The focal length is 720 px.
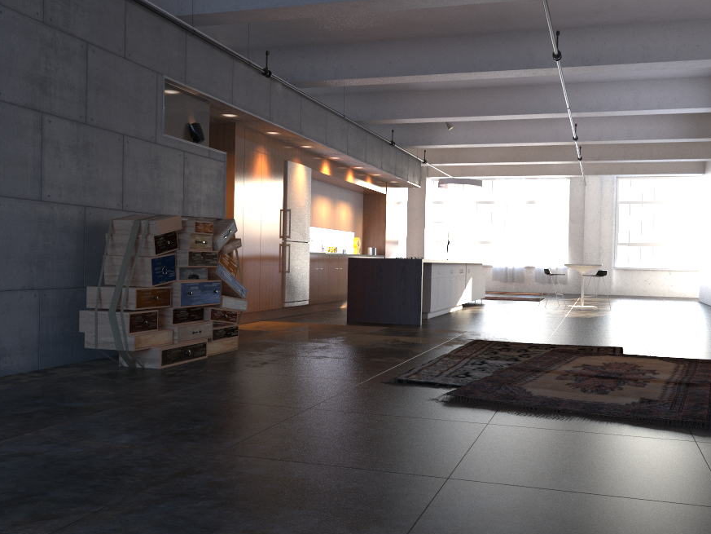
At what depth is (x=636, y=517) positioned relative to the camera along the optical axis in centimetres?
258

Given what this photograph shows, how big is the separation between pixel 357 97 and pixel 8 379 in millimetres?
9151

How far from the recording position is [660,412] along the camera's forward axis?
4.31 meters

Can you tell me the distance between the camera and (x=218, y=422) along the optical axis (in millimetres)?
4031

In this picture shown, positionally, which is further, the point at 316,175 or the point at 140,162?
the point at 316,175

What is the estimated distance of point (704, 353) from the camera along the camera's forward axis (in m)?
7.58

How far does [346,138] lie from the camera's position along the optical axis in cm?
1236

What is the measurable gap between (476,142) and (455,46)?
5854 mm

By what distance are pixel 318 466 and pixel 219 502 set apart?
59 centimetres

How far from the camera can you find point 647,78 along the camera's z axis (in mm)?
11544

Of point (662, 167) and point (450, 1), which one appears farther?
point (662, 167)

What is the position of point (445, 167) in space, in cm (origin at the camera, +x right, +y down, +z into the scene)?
(267, -297, 2146)

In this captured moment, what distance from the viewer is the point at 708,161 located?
729 inches

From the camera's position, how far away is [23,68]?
221 inches

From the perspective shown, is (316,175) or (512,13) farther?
(316,175)

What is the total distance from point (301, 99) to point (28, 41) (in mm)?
5245

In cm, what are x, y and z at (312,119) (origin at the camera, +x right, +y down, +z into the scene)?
(-65, -222, 1093)

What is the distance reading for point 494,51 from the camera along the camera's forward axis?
375 inches

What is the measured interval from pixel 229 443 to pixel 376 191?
12429 millimetres

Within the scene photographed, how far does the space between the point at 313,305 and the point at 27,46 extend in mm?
7555

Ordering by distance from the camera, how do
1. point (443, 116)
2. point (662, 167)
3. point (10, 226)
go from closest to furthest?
point (10, 226) < point (443, 116) < point (662, 167)

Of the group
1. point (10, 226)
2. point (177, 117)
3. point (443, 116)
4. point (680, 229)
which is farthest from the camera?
point (680, 229)

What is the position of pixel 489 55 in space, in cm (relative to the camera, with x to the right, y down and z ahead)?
(178, -282, 955)
